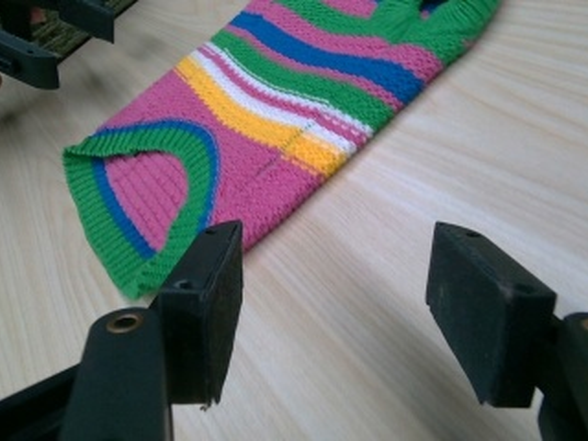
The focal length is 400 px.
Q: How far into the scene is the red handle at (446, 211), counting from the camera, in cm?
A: not in frame
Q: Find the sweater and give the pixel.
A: (276, 120)
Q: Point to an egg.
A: egg not found
